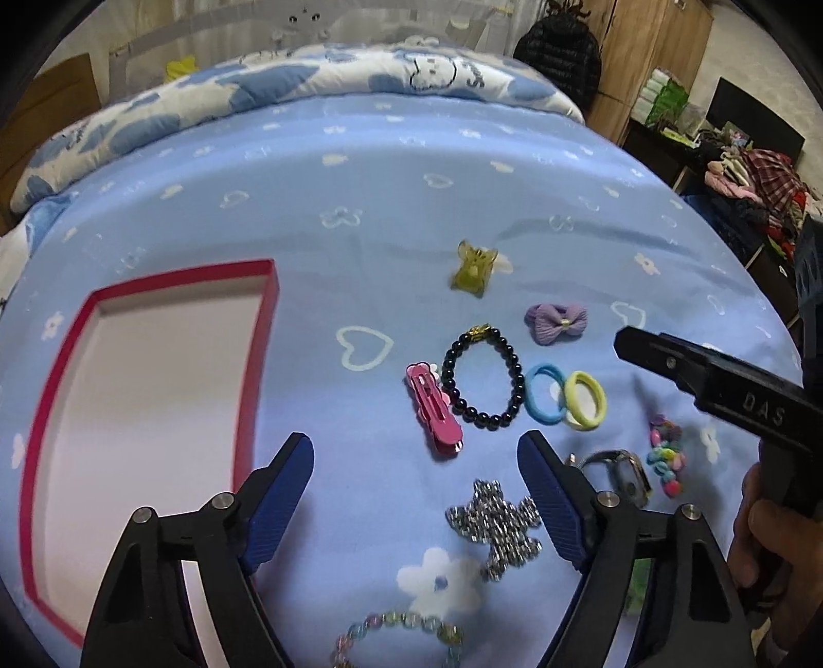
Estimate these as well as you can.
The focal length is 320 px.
object width the pink hair clip - 19 mm.
nearer item, the pink hair clip vs the blue bed sheet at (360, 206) - The pink hair clip.
Euclidean the red-rimmed box at (257, 329)–the purple bow at (558, 321) - 206 mm.
